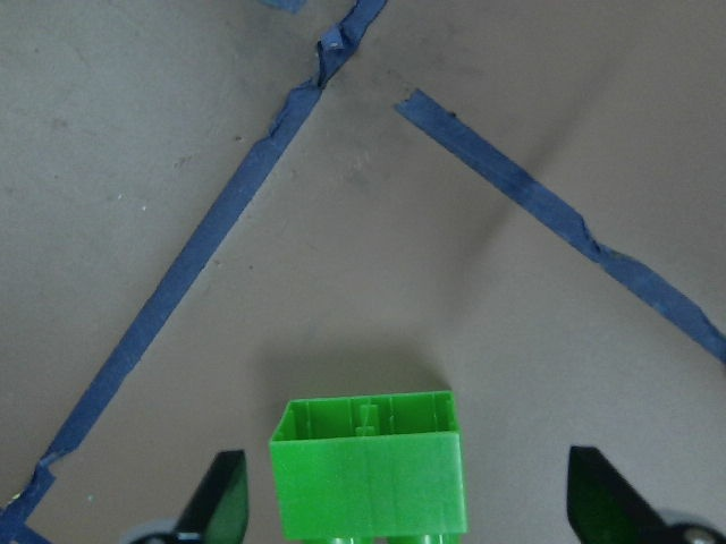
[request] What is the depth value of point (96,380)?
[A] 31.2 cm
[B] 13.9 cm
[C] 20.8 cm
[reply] C
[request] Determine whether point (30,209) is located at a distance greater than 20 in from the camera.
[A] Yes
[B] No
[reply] B
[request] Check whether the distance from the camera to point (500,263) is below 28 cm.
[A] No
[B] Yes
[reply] B
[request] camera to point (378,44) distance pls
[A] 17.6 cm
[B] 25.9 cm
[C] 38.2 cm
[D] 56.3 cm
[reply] A
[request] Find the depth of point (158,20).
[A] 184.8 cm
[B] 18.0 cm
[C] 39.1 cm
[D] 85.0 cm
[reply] B
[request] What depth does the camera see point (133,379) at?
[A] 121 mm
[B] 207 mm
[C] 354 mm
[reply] B
